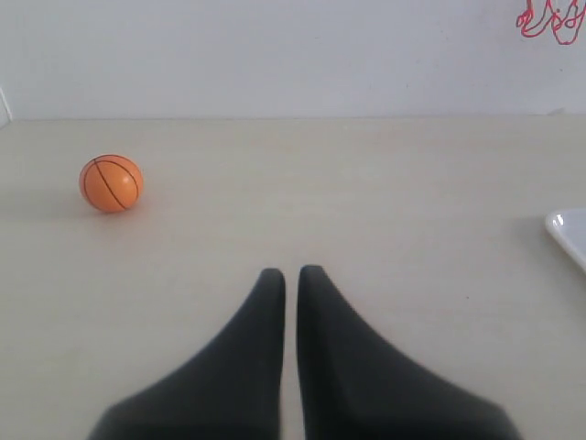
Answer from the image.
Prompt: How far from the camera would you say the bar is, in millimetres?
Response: Not in this picture

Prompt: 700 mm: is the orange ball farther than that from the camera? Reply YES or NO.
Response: NO

